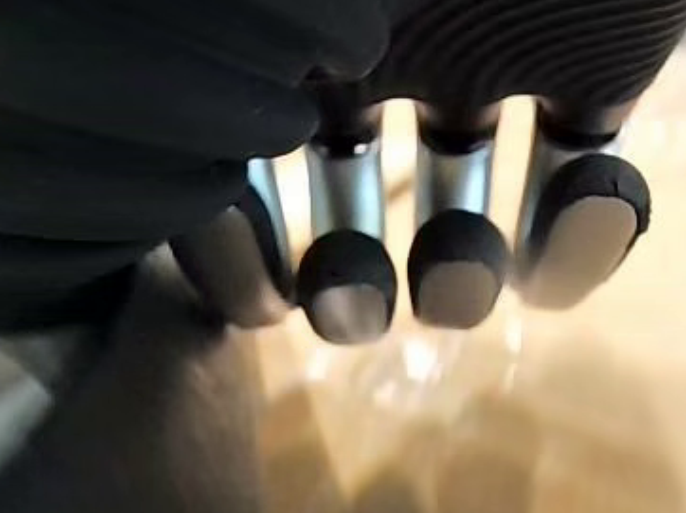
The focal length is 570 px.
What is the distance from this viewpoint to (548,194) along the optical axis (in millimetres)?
101

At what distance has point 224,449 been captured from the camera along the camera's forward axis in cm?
8.8

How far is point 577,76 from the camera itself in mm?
86

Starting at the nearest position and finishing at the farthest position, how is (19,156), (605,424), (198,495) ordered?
(19,156)
(198,495)
(605,424)

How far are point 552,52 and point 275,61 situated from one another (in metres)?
0.041

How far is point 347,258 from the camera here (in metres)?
0.100

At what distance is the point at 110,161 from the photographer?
0.061m

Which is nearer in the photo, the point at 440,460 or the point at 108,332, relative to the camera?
the point at 108,332

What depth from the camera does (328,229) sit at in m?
0.108

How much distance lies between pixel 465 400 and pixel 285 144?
9.5cm

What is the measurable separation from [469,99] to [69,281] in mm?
63

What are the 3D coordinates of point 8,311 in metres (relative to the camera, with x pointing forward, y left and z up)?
(0.075, 0.043, -0.007)

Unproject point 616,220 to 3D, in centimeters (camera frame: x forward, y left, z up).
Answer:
(9.5, -4.5, 0.6)

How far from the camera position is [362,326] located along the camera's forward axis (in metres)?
0.102

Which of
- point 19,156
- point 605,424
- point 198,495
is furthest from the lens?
point 605,424

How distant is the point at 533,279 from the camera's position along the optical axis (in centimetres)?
10.6

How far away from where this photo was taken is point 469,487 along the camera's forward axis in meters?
0.121

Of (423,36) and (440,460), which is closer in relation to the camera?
(423,36)

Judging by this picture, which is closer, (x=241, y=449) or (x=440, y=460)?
(x=241, y=449)

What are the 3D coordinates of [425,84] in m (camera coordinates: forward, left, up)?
(0.089, -0.012, 0.025)

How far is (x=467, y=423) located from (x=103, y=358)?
0.306 ft
